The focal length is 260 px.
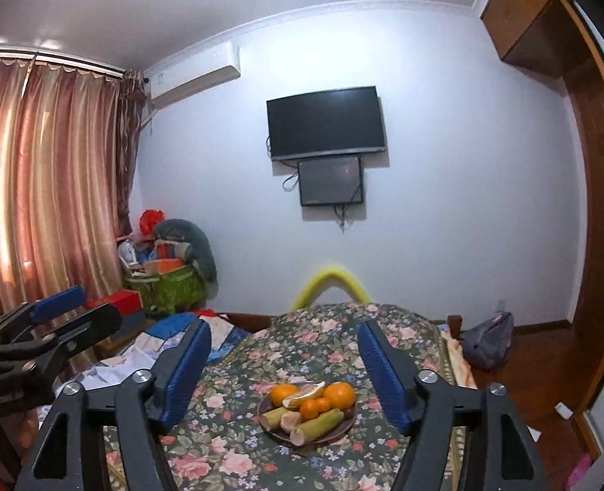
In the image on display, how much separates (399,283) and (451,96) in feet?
4.316

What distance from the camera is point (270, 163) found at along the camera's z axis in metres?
1.702

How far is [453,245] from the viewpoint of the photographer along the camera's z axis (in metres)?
1.477

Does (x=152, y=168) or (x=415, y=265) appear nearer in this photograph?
(x=415, y=265)

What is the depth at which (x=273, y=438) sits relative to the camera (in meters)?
0.371

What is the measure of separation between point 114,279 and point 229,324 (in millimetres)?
1098

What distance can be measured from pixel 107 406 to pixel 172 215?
7.191 ft

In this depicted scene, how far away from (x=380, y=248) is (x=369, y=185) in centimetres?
39.8

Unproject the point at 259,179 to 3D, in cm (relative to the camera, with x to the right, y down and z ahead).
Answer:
(-29.0, -45.4, 174.1)

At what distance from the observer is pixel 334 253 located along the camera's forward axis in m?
1.689

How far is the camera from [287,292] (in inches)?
71.29

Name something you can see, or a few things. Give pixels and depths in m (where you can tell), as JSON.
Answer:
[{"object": "bag", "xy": [488, 339], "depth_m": 1.155}, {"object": "plate", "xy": [266, 406]}]

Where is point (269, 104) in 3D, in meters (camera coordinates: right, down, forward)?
(-0.204, -0.954, 1.561)

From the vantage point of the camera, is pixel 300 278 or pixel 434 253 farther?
pixel 300 278

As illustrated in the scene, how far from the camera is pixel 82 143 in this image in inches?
52.71

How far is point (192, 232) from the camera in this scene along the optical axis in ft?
5.800

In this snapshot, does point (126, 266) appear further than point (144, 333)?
Yes

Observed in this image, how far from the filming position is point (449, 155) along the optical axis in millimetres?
1390
